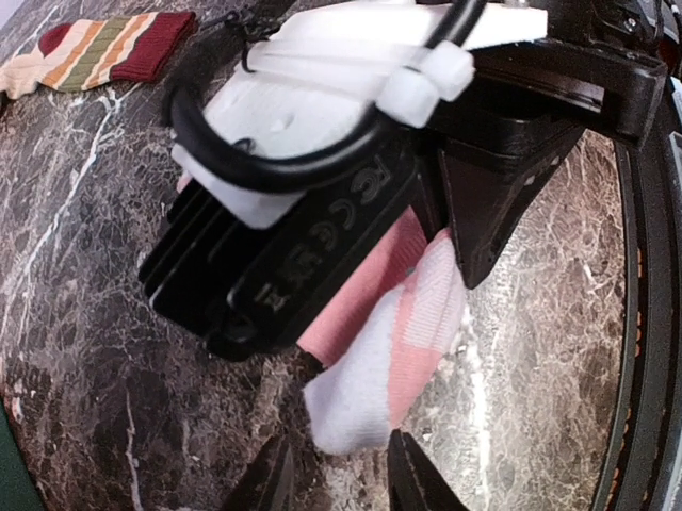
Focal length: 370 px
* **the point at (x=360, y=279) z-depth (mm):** 147
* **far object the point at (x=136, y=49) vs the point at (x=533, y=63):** point at (x=136, y=49)
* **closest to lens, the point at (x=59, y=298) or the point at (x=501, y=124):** point at (x=501, y=124)
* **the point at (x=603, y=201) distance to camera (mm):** 165
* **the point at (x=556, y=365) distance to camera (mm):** 145
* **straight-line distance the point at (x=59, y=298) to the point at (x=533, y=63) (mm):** 241
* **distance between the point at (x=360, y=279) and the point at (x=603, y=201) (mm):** 148
